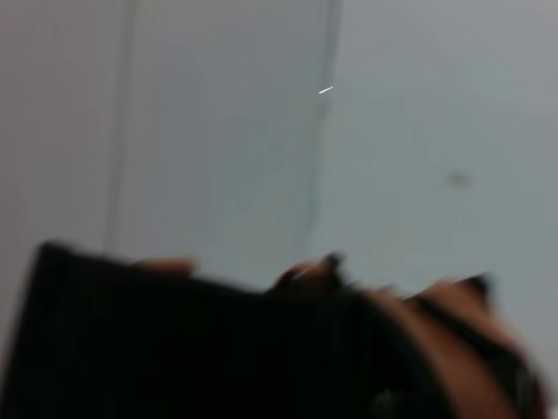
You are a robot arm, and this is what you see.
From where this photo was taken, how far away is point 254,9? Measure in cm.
Maybe 82.1 centimetres.
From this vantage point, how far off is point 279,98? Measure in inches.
Its depth is about 35.3 inches.
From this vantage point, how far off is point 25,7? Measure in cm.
Maybe 53.3 centimetres.
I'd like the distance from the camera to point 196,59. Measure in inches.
28.5 inches from the camera.
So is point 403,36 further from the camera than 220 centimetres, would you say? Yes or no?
No
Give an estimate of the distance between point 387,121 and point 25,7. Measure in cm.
roughly 49.7 centimetres
